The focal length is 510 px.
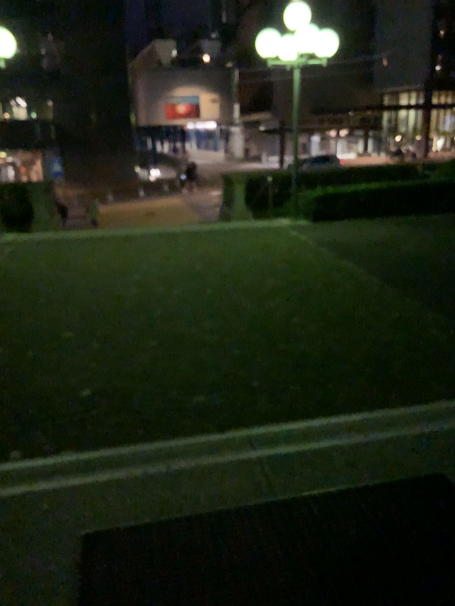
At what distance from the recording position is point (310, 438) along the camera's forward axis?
2.64 metres

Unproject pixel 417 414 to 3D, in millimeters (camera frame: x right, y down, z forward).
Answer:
(1042, 645, 2811)

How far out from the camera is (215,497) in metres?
2.17

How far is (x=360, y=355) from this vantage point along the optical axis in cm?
447

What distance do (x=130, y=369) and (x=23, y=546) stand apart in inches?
95.7

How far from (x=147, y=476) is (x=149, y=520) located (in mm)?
301

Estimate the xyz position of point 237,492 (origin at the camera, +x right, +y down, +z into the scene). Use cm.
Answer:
(4, 84, 219)

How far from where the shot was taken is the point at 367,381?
4.01 meters

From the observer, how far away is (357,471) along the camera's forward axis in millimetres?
2307

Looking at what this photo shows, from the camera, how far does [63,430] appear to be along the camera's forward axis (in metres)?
3.44

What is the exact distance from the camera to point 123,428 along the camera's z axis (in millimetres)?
3479

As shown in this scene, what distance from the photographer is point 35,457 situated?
3.11 m

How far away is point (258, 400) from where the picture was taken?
379 centimetres

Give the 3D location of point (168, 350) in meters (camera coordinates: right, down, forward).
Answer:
(-0.54, 0.50, 4.73)

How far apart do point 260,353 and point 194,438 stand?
1.89m
